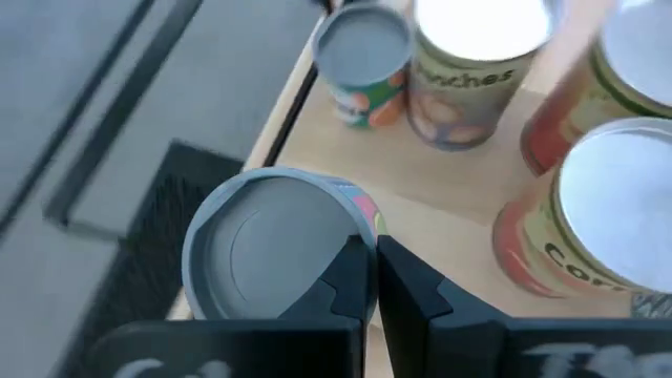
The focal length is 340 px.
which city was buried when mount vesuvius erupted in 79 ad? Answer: pompeii was buried by the eruption, along with nearby towns like herculaneum.
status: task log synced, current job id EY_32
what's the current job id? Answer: EY_32
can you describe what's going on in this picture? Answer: a dark gripper reaches in from the bottom, with its fingertips right at the rim of a round can. several other cans with colourful labels stand on a pale wooden surface. off to the left there's a blurry grey area with some dark shapes.
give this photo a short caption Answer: robot gripper among tin cans
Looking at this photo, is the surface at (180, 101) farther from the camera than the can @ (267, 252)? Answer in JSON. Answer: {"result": true}
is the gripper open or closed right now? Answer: closed, or very nearly
